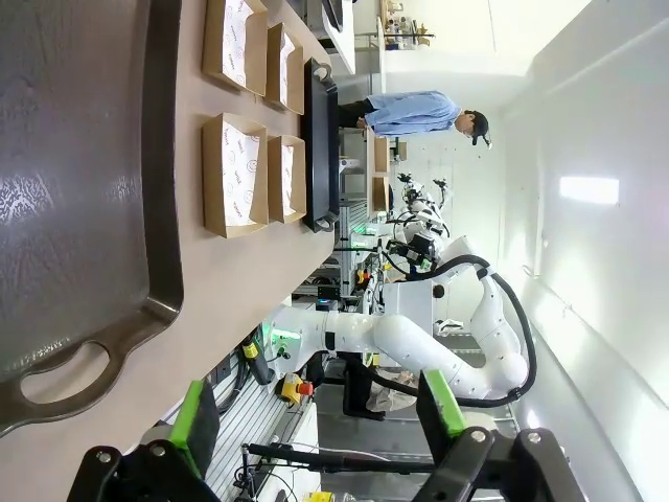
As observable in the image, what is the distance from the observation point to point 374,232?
312.0 cm

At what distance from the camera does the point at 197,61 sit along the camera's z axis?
383 millimetres

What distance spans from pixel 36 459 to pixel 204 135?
1.214 feet

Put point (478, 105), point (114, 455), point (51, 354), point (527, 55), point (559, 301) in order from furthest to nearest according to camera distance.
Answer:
point (478, 105) → point (527, 55) → point (559, 301) → point (51, 354) → point (114, 455)

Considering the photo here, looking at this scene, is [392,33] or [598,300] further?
[392,33]

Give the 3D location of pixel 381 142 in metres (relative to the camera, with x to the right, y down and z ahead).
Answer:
(0.376, -0.822, 2.592)

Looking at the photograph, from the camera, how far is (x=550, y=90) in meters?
3.340

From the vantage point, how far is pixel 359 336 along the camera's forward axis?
101.6 centimetres

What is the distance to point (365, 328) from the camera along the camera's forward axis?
1.020 meters

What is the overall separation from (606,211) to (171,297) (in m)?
3.182

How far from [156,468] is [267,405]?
99.5cm

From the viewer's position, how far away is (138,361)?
1.013 feet

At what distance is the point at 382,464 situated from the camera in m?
0.675

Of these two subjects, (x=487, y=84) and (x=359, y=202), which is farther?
(x=487, y=84)

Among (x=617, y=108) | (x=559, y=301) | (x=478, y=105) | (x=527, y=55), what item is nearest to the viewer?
(x=617, y=108)

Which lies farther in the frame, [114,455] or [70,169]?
[70,169]

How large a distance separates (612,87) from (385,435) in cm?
437.0

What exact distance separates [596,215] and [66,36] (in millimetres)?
3418

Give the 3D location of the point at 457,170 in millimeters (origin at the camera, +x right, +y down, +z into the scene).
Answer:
(1681, -1138, 4655)

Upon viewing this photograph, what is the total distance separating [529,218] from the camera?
4.171m

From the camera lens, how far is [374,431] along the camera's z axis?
4301mm

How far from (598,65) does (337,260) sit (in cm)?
278.6

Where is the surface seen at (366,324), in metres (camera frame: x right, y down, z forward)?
(0.105, 0.182, 1.026)
